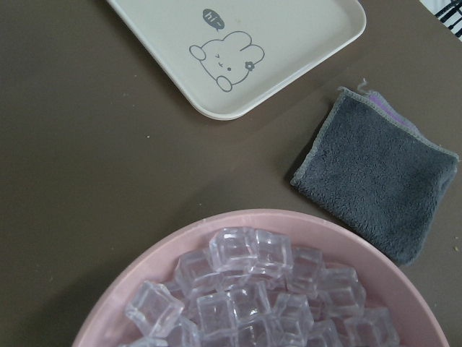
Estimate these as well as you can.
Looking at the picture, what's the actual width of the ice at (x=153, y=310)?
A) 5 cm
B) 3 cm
B)
